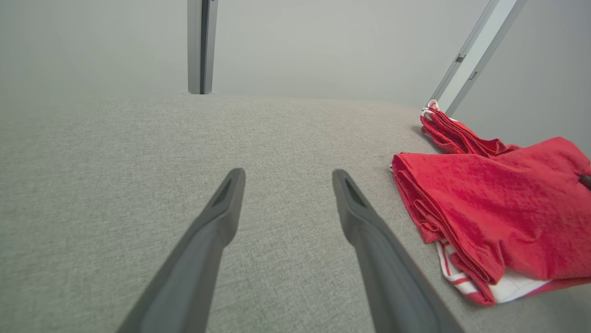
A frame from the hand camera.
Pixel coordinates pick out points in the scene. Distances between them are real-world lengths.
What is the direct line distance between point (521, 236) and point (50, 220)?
0.383 m.
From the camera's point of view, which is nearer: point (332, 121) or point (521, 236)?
Point (521, 236).
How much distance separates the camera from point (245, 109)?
0.334 m.
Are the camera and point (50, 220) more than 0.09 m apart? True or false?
True.
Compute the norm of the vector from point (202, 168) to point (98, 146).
0.099 m.
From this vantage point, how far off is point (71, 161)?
0.186 m.
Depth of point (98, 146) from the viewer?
0.206 m.
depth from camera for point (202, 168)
0.213 m.
